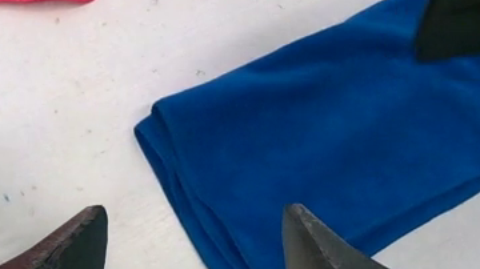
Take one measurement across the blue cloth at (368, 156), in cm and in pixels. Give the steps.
Physical size ≈ 15.8 cm
Opposite edges: (300, 40), (410, 229)
Size in the image = sqrt((410 - 300)^2 + (229 - 40)^2) = 219 px
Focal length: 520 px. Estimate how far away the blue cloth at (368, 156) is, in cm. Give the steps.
Distance = focal length * physical size / size in the image = 520 * 15.8 / 219 = 37.5 cm
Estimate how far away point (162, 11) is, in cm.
39.7
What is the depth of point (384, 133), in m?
0.38
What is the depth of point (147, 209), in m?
0.35
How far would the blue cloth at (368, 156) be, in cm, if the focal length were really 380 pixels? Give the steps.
Distance = focal length * physical size / size in the image = 380 * 15.8 / 219 = 27.4 cm
